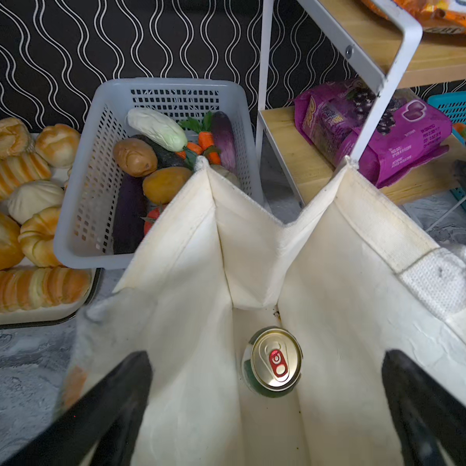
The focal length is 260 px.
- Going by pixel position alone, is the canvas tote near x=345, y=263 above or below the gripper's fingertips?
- above
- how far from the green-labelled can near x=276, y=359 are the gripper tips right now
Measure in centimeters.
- 19.8 centimeters
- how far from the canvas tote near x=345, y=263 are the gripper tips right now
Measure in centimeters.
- 13.4 centimeters
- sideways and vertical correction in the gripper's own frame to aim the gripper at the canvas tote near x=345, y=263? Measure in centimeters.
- 6.5 centimeters right, 3.7 centimeters down
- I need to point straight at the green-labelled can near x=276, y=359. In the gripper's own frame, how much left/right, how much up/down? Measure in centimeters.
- 1.1 centimeters right, 15.7 centimeters down
